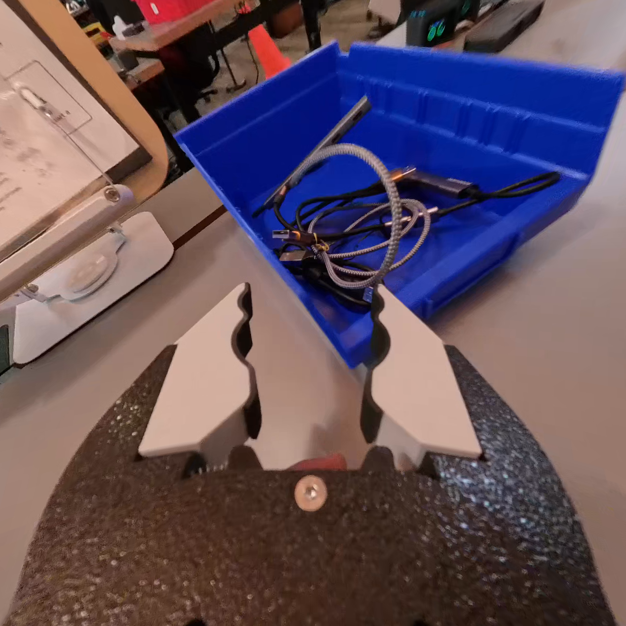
So which is further, the point at (110, 362) or the small dark grey adapter at (440, 183)?
=> point at (110, 362)
Distance between the grey table at (508, 338) and the small dark grey adapter at (440, 183) please
(Unit: centimeters)
=> 14.5
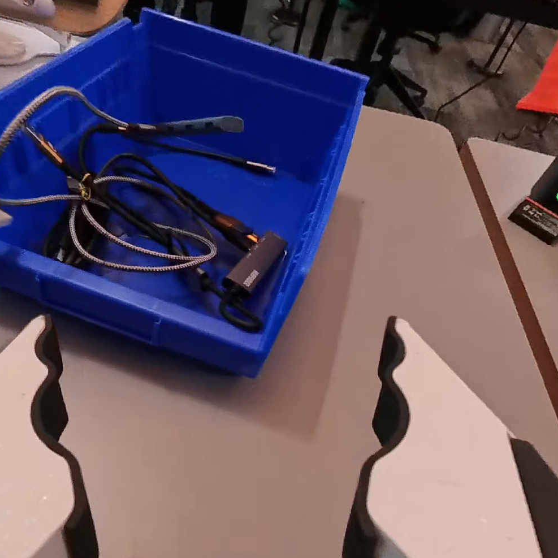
So which is further, the adapter at (256, 264) or the bin at (135, 308)?
=> adapter
Distance between the bin at (135, 308) and the adapter at (256, 264) please
(Unit: centimeters)
=> 11.2
